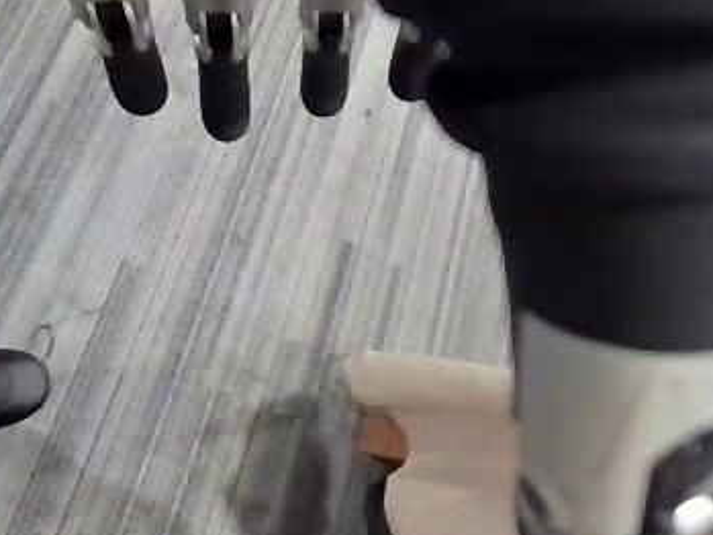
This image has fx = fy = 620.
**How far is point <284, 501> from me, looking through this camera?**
Around 25.9 inches.

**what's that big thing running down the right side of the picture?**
it's a thick, rounded part that's black at the top and whitish lower down.

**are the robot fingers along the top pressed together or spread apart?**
spread apart

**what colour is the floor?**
it's light grey with darker grey streaks.

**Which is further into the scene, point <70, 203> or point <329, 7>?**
It's point <70, 203>.

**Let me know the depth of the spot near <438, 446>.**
21.1 inches, roughly.

